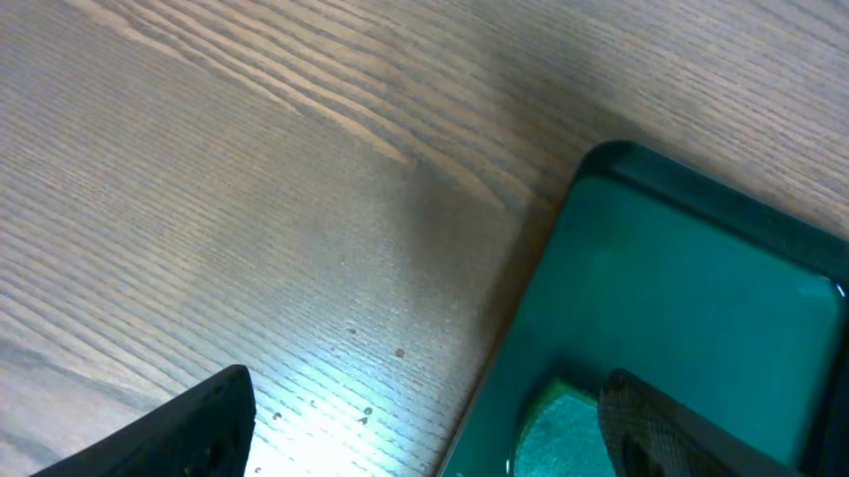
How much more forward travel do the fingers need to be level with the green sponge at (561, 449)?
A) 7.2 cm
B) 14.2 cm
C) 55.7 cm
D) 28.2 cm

A

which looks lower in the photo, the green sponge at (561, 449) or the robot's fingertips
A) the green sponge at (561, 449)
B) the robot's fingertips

A

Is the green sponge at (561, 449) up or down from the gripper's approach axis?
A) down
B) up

A

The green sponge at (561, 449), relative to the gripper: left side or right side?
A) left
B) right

B

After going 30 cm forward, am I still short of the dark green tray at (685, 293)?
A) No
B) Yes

A

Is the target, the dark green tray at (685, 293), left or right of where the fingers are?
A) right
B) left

A

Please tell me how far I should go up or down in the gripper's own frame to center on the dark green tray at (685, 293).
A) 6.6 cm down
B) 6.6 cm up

A

